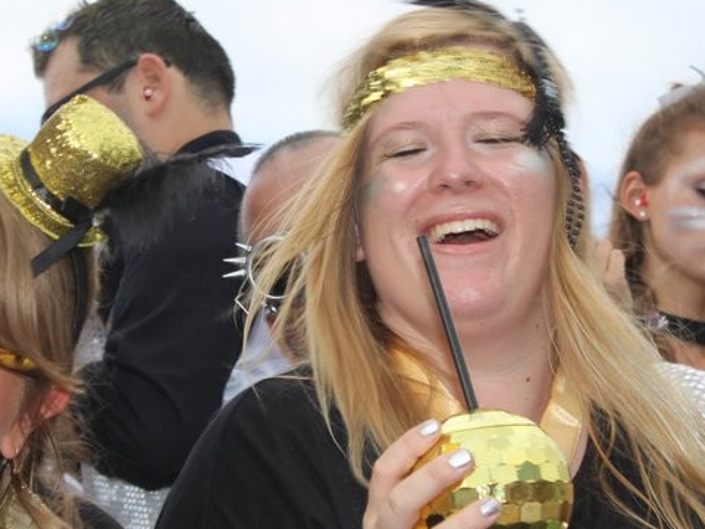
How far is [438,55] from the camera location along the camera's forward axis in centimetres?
329

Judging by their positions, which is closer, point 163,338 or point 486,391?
point 486,391

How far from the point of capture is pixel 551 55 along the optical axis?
346 centimetres

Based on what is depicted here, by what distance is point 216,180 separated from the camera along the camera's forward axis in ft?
15.9

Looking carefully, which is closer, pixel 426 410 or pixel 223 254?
pixel 426 410

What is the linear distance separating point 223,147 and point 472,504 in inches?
127

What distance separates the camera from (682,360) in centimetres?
491

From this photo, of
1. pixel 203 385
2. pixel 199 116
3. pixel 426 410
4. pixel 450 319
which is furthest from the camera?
pixel 199 116

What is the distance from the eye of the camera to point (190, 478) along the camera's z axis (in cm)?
292

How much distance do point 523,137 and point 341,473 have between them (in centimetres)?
83

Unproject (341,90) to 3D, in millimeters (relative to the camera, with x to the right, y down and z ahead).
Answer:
(-24, -379, 3403)

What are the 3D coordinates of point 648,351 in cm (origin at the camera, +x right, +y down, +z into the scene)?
(62, 18, 335)

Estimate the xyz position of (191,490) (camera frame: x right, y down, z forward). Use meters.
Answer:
(-0.30, 0.42, 2.90)

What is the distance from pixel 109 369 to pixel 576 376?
166 centimetres

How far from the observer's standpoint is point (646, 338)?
356cm

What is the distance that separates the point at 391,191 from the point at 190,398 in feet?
4.66

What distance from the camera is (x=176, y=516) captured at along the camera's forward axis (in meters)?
2.91

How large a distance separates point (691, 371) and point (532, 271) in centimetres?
99

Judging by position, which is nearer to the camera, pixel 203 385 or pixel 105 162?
pixel 105 162

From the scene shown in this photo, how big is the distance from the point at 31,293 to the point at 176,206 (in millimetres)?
1878

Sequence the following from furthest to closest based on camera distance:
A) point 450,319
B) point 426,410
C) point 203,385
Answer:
point 203,385 → point 426,410 → point 450,319

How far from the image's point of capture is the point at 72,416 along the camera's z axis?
314 centimetres

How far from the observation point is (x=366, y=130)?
10.7 feet
